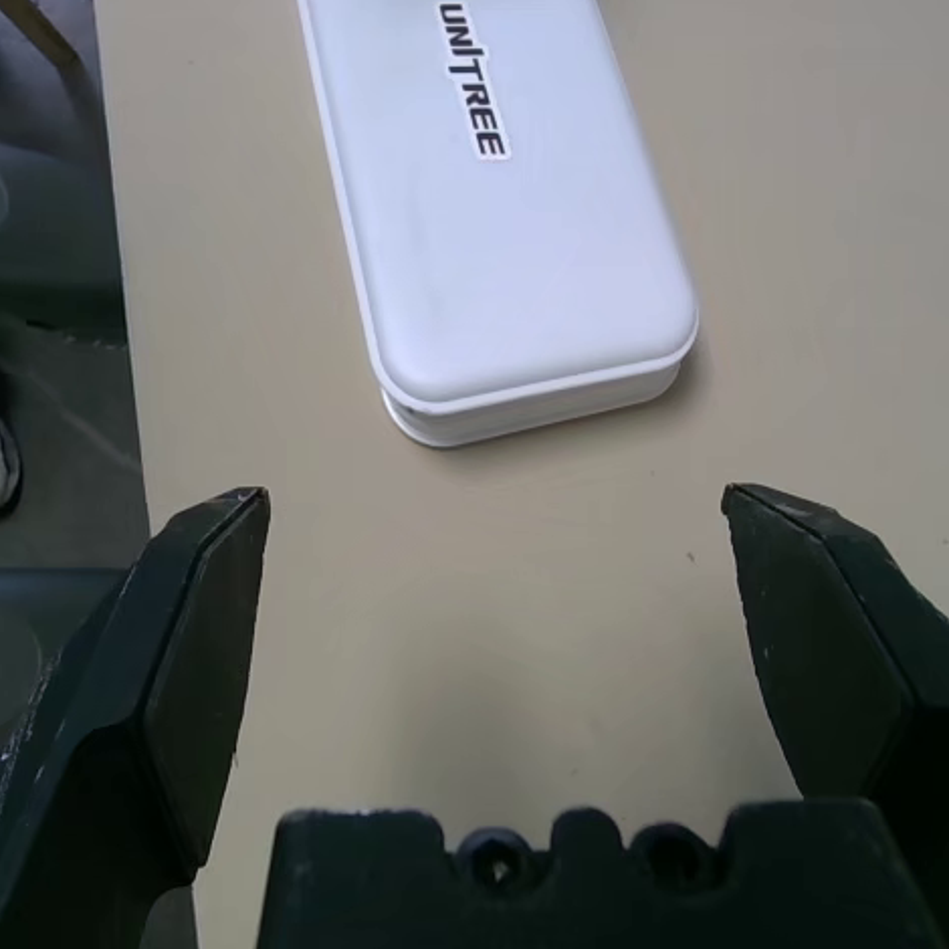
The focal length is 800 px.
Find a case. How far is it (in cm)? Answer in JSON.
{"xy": [489, 206], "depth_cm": 21.3}
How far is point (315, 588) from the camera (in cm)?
21.6
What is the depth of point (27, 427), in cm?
103.2
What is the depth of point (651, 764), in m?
0.201
